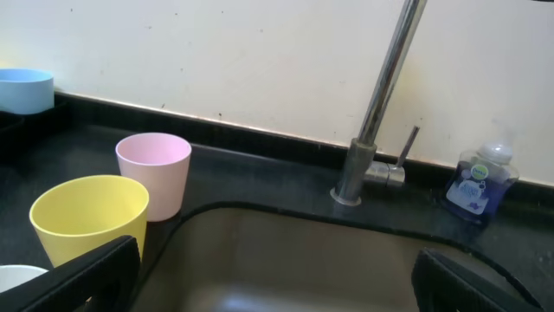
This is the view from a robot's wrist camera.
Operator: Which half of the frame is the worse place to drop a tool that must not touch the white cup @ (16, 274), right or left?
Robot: Left.
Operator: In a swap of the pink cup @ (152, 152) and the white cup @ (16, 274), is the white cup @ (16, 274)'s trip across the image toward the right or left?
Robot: Right.
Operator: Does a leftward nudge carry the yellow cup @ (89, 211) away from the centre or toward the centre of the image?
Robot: Away from the centre.
